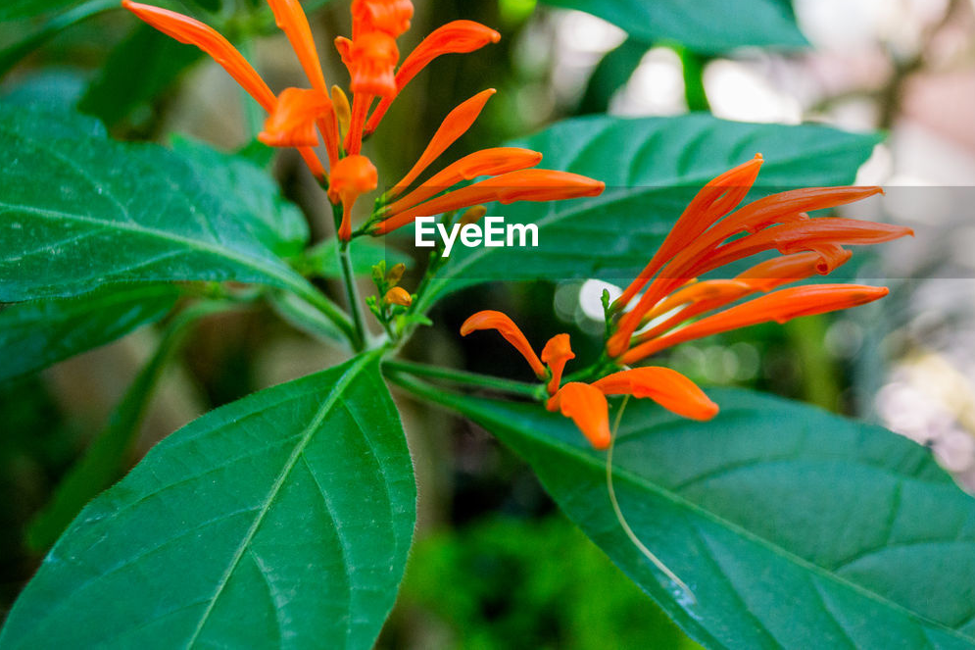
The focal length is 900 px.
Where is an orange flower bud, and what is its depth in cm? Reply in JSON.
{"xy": [500, 193], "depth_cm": 10.3}
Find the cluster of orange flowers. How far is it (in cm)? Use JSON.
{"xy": [371, 101], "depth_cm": 9.9}
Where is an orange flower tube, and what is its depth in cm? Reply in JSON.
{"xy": [762, 313], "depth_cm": 9.9}
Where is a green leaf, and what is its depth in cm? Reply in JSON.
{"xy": [646, 189], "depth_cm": 14.3}
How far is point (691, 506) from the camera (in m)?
0.125
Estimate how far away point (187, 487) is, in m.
0.097
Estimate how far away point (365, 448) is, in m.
0.106
